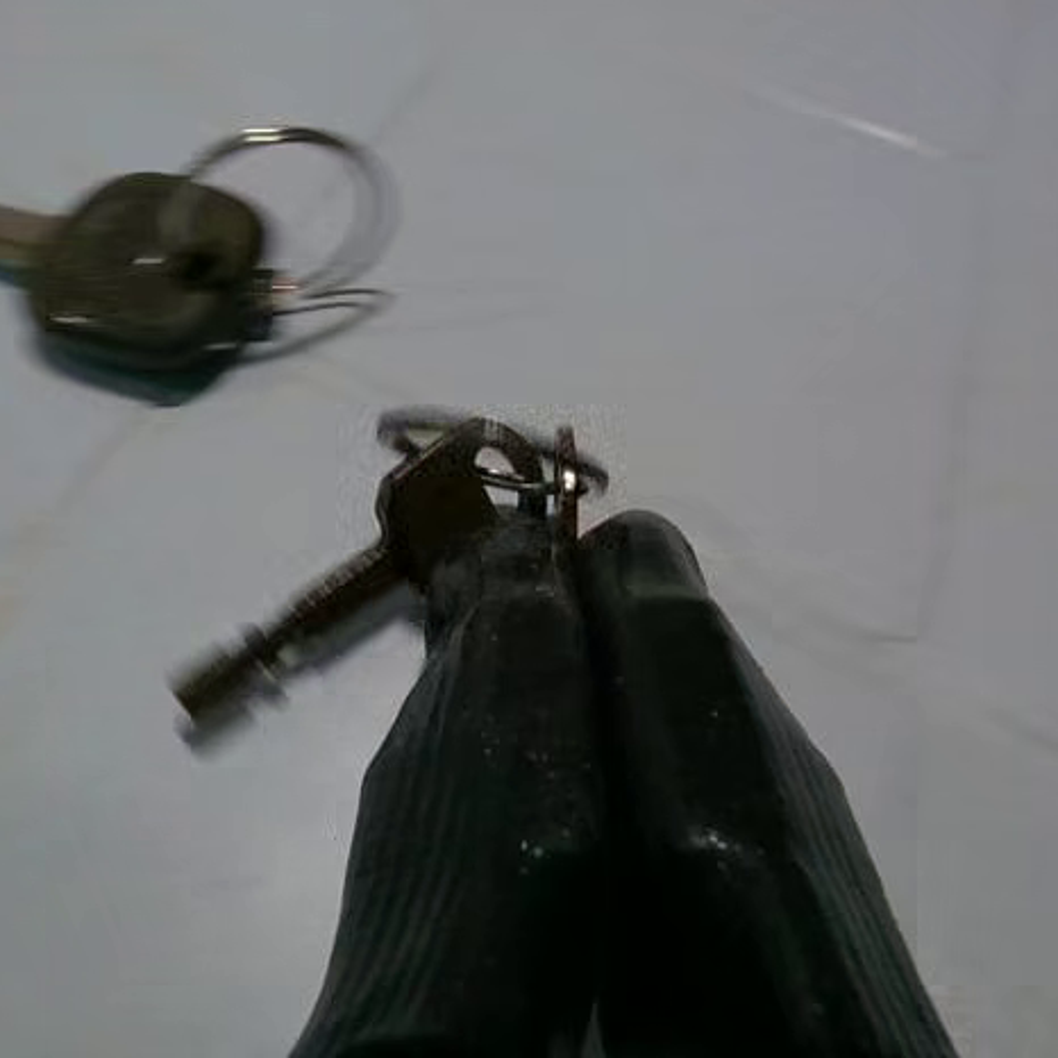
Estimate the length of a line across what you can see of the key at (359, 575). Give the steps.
Actual size ≈ 5.7 cm
Edges: (199, 725), (513, 432)
Apparent size = √((513 − 199)² + (725 − 432)²) = 429 px
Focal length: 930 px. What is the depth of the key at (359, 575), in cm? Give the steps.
Distance from the camera = focal length × actual size ÷ apparent size = 930 × 5.7 ÷ 429 = 12.4 cm
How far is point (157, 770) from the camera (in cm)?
10.2
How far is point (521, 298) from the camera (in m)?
0.150
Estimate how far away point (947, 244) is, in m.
0.168
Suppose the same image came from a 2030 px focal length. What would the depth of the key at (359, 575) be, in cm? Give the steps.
Distance from the camera = focal length × actual size ÷ apparent size = 2030 × 5.7 ÷ 429 = 27.0 cm
